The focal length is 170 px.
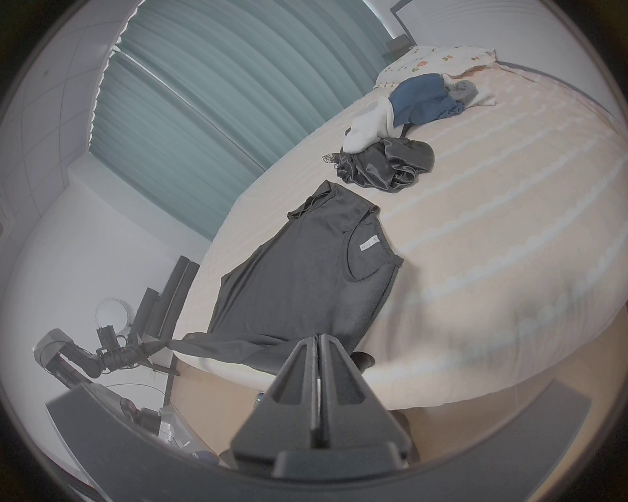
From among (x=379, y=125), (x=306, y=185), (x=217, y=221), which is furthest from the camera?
(x=217, y=221)

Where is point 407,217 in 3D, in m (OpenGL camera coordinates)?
(0.149, 0.054, -0.245)

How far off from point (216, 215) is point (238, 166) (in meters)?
0.852

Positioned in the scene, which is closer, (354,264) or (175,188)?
(354,264)

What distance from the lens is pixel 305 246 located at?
0.369 metres

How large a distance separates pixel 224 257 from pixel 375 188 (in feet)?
2.440

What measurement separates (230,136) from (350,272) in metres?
1.850

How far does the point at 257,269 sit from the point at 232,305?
0.133 metres

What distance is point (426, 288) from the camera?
17.7 cm

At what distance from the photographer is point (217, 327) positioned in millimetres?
444

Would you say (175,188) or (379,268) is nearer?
(379,268)

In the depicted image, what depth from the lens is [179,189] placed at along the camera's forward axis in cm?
174.6

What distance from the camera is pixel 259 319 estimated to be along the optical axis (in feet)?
1.107

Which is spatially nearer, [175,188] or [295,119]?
[295,119]

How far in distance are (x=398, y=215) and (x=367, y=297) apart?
15.0cm

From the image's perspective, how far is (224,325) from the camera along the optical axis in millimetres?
422

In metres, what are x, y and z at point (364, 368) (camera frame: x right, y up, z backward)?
(0.059, -0.136, -0.169)

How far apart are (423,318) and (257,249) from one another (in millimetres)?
468

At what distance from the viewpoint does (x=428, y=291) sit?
0.570ft

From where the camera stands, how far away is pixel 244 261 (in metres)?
0.580

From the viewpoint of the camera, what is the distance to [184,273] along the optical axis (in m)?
2.022

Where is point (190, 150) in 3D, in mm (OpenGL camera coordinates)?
(-1340, 1095, -1410)

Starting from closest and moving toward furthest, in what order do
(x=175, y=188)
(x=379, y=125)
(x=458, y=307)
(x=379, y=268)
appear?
(x=458, y=307), (x=379, y=268), (x=379, y=125), (x=175, y=188)
